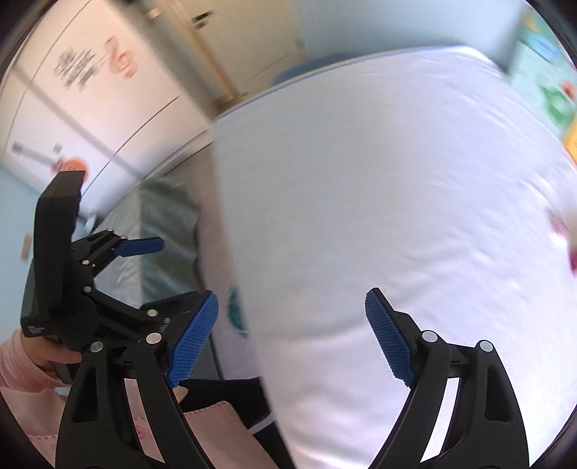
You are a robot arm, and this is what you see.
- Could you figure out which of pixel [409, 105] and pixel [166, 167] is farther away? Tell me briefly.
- Looks like pixel [166, 167].
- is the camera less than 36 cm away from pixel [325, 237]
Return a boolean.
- True
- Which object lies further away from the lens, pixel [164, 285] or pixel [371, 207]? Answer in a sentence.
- The more distant is pixel [164, 285].
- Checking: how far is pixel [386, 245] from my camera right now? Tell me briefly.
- Close to 20 cm.
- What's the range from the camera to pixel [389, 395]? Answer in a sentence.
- That's 14 cm.
